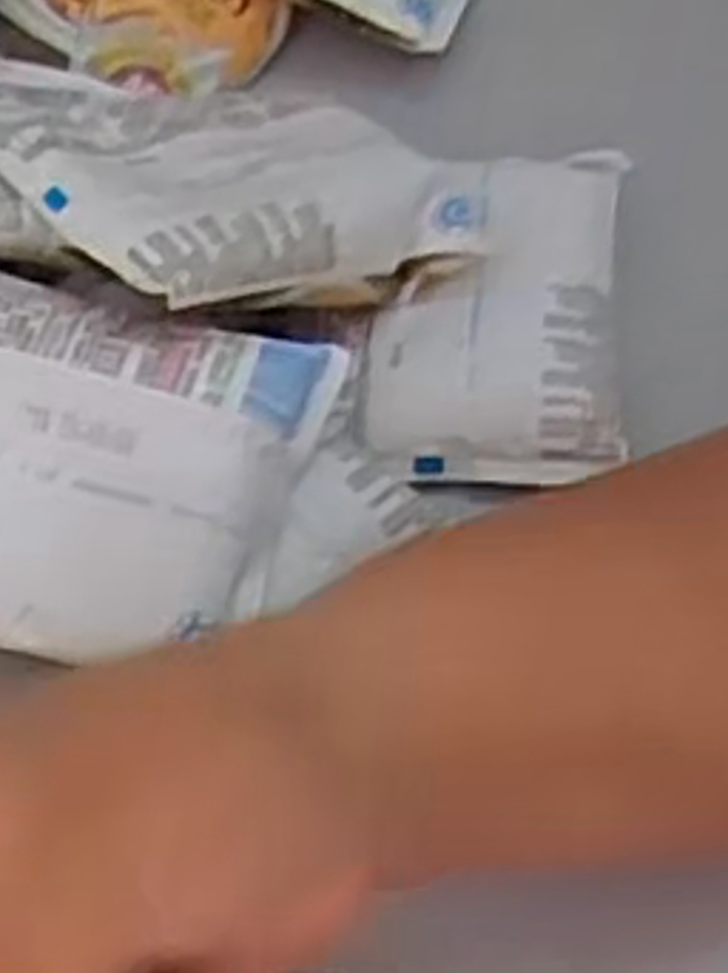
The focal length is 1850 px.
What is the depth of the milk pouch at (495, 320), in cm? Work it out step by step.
Edge pixels: (500, 160), (500, 487)
True size: about 9.1 cm
Size in the image = 487 - 160 = 327 px
Depth = focal length * true size / size in the image = 1850 * 9.1 / 327 = 51.5 cm
